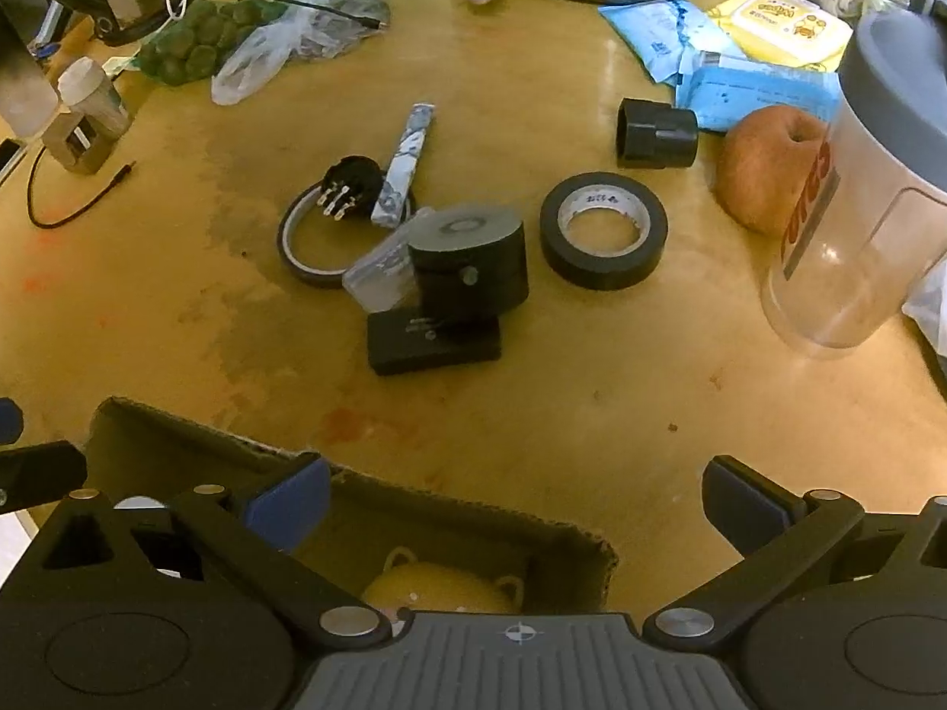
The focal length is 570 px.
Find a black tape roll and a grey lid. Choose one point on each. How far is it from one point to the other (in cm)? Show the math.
Black tape roll: pixel (600, 271), depth: about 30.1 cm
Grey lid: pixel (939, 82), depth: about 13.8 cm
Difference in the image plane: about 10.8 cm
Depth difference = 30.1 - 13.8 = 16.3 cm
Total distance = sqrt(difference in the image plane^2 + depth difference^2) = sqrt(10.8^2 + 16.3^2) = 19.6 cm
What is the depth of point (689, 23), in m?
0.402
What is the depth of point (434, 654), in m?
0.049
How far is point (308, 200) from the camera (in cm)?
34.8
